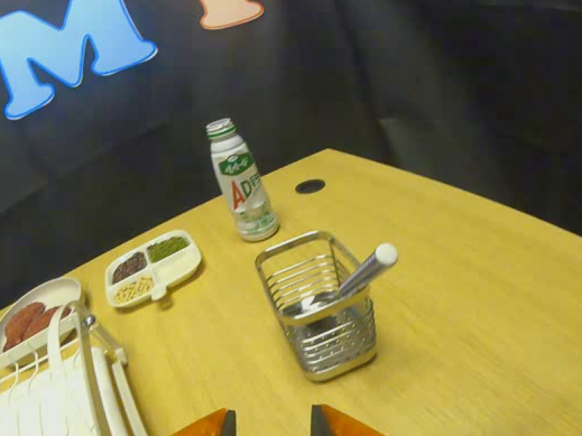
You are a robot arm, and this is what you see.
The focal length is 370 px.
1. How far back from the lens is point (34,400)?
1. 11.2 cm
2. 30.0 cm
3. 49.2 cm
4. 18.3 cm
2
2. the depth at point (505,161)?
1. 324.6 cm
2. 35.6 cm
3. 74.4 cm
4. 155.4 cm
3
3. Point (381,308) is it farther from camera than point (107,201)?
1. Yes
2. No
2
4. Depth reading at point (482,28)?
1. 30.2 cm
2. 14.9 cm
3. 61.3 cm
3
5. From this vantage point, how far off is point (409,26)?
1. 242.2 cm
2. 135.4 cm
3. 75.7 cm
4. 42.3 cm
3
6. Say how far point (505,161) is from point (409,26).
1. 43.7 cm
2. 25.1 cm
1
